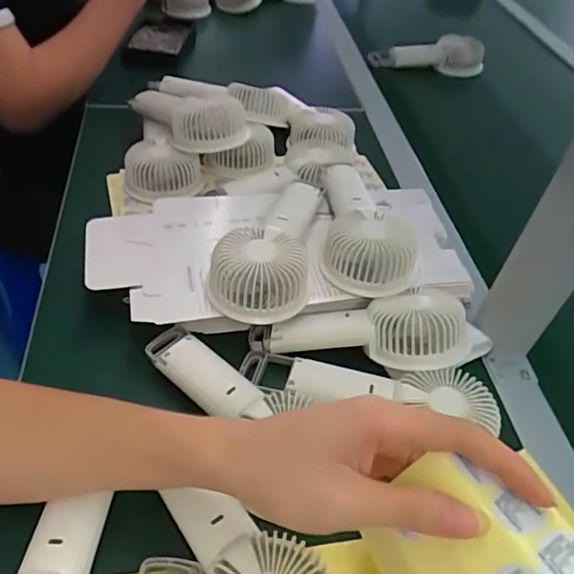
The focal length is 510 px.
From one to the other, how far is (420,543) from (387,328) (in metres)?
0.19

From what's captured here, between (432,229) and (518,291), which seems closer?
(518,291)

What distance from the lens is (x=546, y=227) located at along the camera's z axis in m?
0.38

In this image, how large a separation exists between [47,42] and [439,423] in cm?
65.7

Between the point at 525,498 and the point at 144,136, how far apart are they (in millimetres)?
544

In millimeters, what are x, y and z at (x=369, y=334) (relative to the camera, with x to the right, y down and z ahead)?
(68, 39, 425)

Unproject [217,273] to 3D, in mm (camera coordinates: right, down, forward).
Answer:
(-57, -11, 417)

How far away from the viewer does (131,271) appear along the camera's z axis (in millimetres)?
442

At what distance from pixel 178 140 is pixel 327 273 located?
25.5 cm

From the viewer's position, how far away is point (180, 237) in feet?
1.60

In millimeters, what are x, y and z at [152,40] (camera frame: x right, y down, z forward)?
(-225, -412, 857)

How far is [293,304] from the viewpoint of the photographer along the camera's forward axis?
16.65 inches

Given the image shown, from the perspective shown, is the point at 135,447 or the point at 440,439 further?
the point at 135,447

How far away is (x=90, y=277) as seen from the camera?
0.44 meters

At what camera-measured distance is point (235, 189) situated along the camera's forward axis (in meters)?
0.57

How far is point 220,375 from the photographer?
0.40m

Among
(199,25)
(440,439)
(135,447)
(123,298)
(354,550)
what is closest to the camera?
(440,439)

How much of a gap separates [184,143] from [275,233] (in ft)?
0.67

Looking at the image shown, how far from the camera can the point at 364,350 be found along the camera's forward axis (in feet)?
1.42

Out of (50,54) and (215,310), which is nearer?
(215,310)

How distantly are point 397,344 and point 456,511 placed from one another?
18.6 cm

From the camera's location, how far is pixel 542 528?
230mm

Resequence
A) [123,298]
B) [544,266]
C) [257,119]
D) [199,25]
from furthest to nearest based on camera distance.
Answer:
[199,25] → [257,119] → [123,298] → [544,266]
